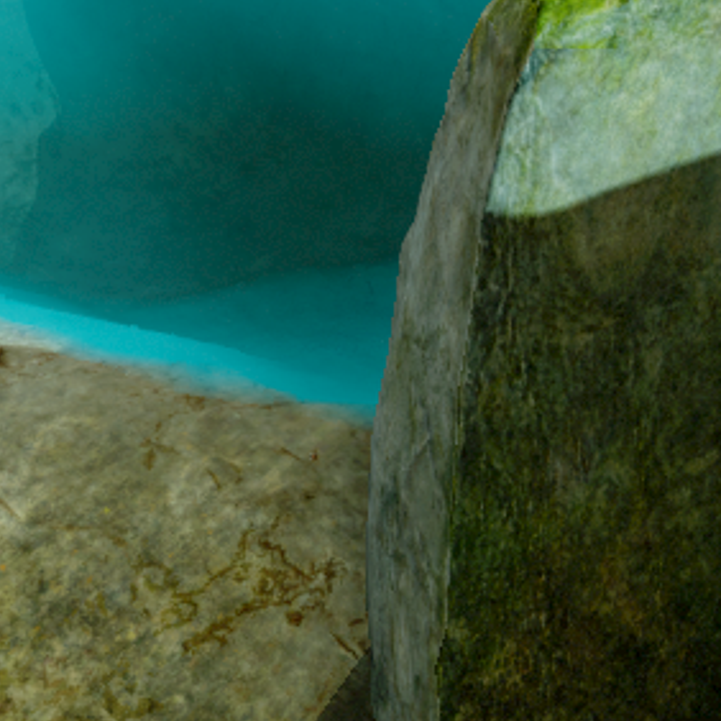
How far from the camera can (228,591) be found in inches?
280

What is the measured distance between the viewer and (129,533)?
7.42m

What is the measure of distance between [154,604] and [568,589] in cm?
371

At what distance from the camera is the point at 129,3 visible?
16.7m

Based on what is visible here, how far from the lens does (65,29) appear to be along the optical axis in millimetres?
16613

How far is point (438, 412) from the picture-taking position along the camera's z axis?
5.12 meters

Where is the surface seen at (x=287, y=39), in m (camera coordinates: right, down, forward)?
(-1.42, -6.66, 16.70)

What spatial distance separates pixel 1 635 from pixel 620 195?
5.75 metres

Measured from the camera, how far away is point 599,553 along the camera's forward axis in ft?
14.8

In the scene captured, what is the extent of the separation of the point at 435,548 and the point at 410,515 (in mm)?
452

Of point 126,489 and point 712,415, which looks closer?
point 712,415

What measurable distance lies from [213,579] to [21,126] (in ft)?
41.5

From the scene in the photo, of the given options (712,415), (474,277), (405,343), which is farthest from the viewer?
(405,343)

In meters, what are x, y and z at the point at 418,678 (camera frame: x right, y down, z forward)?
(0.41, 1.93, 5.36)

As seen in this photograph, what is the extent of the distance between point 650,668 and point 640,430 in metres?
1.35

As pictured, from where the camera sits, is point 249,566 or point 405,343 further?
point 249,566

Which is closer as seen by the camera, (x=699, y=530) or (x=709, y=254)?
(x=709, y=254)

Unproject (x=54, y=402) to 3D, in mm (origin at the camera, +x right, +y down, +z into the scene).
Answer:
(-2679, 313, 8185)

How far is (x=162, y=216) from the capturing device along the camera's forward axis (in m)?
17.1

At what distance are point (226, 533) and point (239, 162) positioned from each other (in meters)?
11.4

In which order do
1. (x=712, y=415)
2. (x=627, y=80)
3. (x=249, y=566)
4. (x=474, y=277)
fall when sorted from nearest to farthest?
(x=627, y=80), (x=712, y=415), (x=474, y=277), (x=249, y=566)

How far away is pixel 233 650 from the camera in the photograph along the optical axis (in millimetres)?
6878

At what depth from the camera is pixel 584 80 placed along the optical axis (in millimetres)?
3697
